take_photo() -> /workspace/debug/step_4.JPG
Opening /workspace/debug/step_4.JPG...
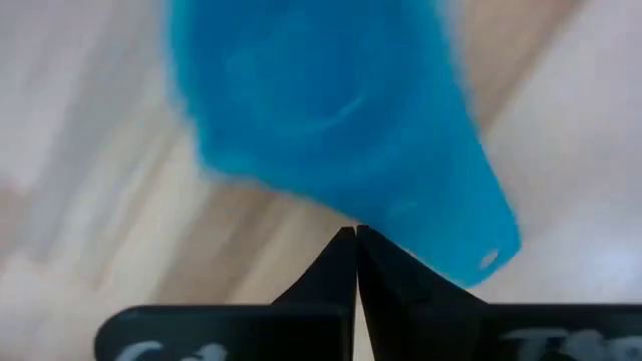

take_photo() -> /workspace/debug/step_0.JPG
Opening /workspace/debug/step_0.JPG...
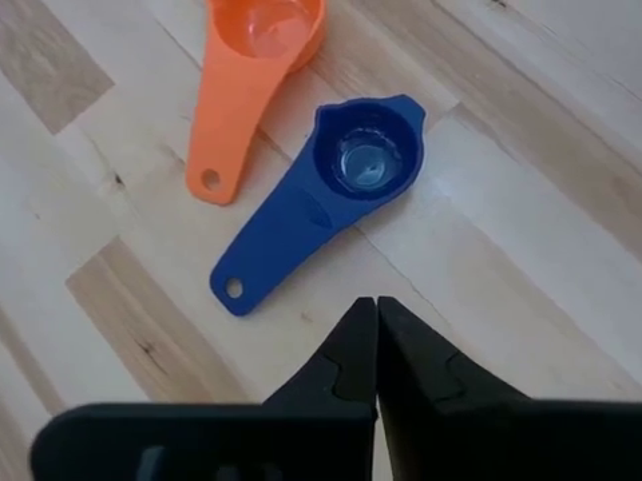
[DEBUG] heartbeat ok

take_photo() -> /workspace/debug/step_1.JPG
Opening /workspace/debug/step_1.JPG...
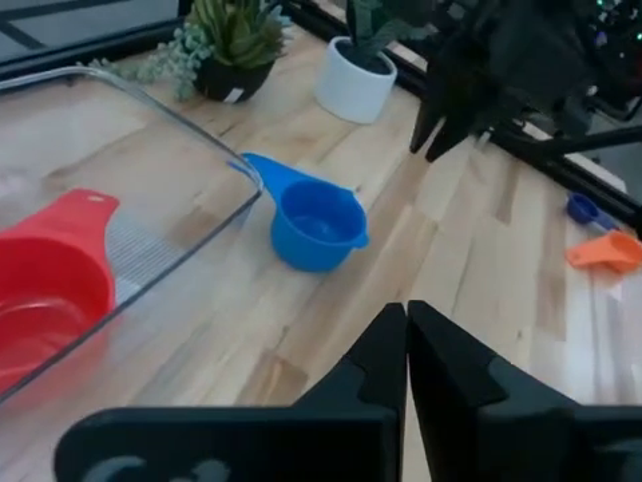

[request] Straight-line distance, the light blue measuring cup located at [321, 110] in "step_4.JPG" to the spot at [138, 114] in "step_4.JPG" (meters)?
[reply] 0.067 meters.
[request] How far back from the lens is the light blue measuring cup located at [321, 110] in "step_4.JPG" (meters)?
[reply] 0.117 meters.
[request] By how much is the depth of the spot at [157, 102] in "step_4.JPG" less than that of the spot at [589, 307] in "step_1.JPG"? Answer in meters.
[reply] 0.375 meters.
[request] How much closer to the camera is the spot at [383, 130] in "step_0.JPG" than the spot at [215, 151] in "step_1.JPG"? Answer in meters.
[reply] 0.236 meters.
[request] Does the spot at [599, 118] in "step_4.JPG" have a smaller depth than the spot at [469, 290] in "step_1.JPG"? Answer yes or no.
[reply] Yes.
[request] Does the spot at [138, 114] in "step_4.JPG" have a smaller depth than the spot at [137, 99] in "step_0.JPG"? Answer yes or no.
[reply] Yes.
